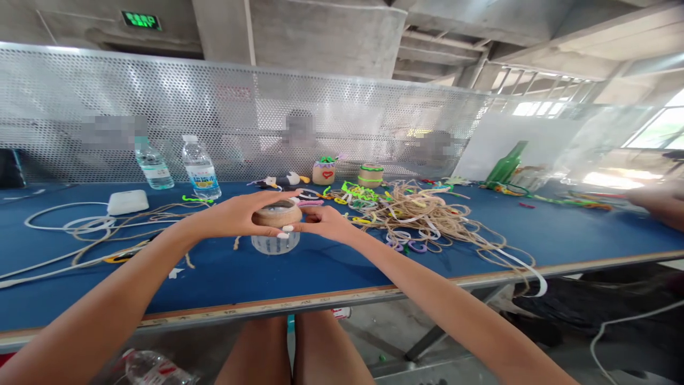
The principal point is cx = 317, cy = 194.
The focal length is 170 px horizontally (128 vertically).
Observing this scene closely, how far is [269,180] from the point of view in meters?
0.67

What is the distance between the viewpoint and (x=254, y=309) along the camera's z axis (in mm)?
221

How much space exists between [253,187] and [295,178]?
16.9 cm

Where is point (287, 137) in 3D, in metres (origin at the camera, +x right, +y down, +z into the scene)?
(-0.226, -0.577, 1.285)

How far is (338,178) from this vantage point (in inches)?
32.67

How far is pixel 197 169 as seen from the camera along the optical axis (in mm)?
468

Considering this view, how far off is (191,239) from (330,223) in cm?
18.0

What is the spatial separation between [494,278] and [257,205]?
1.403 ft

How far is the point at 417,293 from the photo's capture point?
22.7 cm

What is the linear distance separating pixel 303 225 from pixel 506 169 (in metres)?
0.98

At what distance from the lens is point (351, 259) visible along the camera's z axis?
29.9cm

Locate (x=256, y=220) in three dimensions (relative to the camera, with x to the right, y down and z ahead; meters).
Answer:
(-0.093, 0.050, 0.255)

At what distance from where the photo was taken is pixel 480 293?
43.1cm

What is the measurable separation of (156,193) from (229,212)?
566mm

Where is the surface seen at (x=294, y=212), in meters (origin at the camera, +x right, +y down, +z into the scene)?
(-0.037, 0.035, 0.267)

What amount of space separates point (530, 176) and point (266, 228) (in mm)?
1153

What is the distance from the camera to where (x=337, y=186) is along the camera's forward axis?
0.79 m

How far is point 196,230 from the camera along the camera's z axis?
0.643 feet
